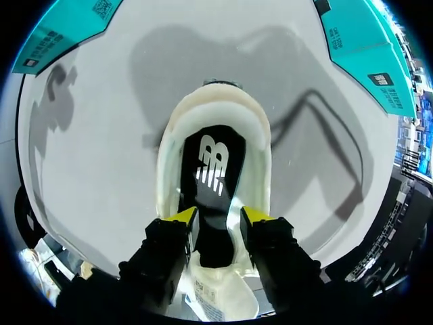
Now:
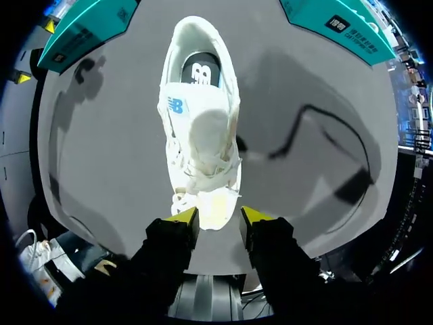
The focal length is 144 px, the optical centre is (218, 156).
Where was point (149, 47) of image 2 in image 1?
[132, 66]
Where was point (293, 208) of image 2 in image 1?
hidden
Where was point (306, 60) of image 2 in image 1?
[337, 118]
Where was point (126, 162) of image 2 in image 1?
[115, 217]
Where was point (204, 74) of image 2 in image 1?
[218, 160]
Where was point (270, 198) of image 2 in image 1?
hidden
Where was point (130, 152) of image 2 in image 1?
[119, 211]
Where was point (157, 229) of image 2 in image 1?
on the gripper
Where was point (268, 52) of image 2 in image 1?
[301, 105]
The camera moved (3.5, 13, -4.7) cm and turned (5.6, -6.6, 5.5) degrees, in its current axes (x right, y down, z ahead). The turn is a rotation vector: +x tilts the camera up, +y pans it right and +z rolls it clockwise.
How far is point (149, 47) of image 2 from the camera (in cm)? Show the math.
Same point in image 1: (132, 66)
Lens distortion: too large to triangulate
Depth by eye ≈ 20.8 cm
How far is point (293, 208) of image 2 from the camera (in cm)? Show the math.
Same point in image 1: hidden, so can't triangulate
Depth by eye ≈ 24.7 cm
